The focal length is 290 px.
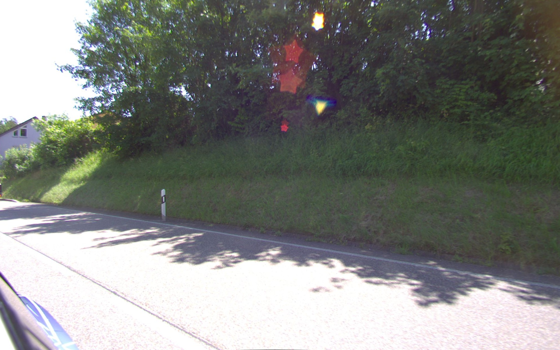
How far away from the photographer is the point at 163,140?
1661 centimetres

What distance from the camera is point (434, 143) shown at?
8.02 meters

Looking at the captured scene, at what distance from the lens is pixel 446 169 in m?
7.01

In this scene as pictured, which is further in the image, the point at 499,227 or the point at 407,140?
the point at 407,140

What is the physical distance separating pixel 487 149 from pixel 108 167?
2012 centimetres

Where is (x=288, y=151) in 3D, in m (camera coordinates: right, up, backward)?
(0.46, 0.80, -10.65)

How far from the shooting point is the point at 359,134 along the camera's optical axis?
9353mm

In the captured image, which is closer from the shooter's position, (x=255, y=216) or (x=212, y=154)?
(x=255, y=216)

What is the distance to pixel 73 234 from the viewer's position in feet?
26.2

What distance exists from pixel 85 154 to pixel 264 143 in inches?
752

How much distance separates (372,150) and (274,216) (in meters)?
3.50

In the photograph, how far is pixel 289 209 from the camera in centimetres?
835

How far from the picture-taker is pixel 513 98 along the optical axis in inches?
346

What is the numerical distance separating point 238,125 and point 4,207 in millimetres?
13955

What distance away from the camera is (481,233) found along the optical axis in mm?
5454

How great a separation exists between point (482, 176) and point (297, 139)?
6.15 meters

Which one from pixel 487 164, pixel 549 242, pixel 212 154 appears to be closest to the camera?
pixel 549 242

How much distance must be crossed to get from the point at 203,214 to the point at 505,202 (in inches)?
326

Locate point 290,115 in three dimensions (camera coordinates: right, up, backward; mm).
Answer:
(601, 2310, -11799)

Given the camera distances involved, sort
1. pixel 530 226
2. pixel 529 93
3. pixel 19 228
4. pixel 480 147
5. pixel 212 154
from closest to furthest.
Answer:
pixel 530 226 → pixel 480 147 → pixel 529 93 → pixel 19 228 → pixel 212 154

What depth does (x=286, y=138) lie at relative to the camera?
39.6ft

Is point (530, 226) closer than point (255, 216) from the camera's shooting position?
Yes

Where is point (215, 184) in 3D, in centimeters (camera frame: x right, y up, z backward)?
(-234, -39, -1144)
